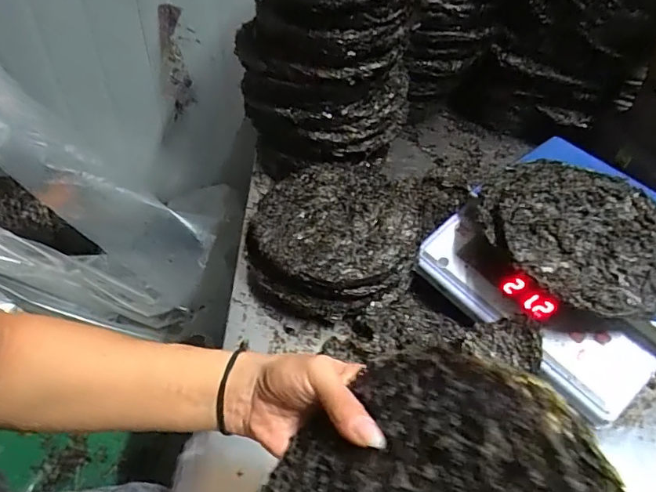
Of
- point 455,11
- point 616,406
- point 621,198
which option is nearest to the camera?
point 616,406

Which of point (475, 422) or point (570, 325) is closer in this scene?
point (475, 422)

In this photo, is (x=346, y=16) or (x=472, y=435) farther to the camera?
(x=346, y=16)

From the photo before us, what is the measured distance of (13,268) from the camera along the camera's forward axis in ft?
3.04

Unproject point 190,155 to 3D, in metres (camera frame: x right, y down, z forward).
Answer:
(-0.329, -0.216, 1.165)

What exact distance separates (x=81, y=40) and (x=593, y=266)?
1.02 m

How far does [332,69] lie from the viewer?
0.63 m

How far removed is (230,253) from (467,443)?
763 mm

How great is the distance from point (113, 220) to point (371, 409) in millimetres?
715

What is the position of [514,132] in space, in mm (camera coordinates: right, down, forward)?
(352, -213, 909)

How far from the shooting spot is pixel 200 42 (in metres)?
0.99

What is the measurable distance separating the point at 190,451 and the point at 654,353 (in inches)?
19.53

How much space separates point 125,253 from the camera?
2.956ft

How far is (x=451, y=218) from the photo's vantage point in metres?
0.62

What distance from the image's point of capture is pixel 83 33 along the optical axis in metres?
0.98

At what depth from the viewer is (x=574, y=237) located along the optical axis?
539mm

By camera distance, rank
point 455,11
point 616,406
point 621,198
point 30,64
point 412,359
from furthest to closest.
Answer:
point 30,64
point 455,11
point 621,198
point 616,406
point 412,359

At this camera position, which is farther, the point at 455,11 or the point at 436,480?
the point at 455,11

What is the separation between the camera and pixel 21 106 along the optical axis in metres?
0.87

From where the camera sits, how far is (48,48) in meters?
1.00

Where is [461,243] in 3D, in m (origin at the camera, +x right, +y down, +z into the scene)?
(0.175, -0.004, 0.635)

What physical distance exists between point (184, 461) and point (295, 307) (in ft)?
0.66

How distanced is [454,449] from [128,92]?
1053mm
